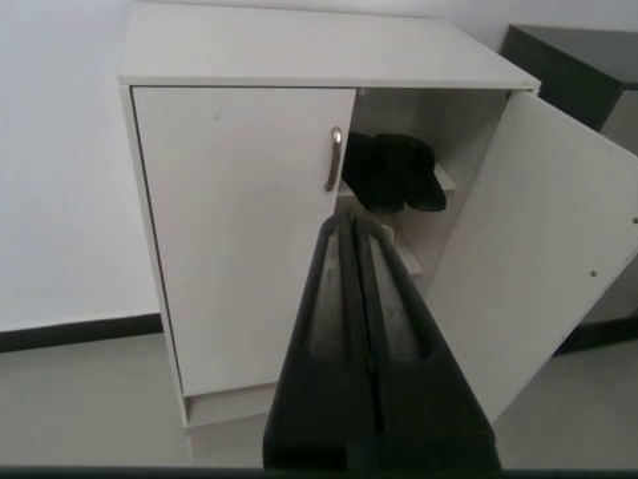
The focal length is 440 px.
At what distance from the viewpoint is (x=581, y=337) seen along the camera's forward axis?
1.344 meters

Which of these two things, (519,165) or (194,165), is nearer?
(194,165)

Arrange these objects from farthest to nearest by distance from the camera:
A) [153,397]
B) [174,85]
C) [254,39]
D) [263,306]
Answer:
[153,397], [263,306], [254,39], [174,85]

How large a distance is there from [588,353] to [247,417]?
1.084 m

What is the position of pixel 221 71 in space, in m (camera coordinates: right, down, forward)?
(-0.113, -0.194, 0.502)

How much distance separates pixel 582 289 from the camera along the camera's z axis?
2.034 feet

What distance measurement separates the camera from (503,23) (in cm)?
87.9

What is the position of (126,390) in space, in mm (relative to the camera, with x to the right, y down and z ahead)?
(-486, 381, 1087)

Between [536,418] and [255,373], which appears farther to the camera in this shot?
[536,418]

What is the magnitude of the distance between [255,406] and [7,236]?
0.675 metres

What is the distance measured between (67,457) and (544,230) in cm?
107.4

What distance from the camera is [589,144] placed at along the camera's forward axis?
577mm

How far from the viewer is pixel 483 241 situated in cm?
79.4

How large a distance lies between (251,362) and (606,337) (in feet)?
3.957

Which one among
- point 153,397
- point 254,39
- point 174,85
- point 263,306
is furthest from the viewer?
point 153,397

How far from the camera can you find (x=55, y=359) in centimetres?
111.6

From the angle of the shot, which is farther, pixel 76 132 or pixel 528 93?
pixel 76 132

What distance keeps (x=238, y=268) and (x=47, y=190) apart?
47.0 centimetres

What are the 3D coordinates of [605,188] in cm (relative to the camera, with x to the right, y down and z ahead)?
(37.4, -6.7, 56.9)

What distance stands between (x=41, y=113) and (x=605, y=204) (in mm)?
910

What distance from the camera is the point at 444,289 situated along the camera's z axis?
0.927 metres

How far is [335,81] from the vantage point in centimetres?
53.7

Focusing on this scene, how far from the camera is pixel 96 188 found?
88.5 centimetres
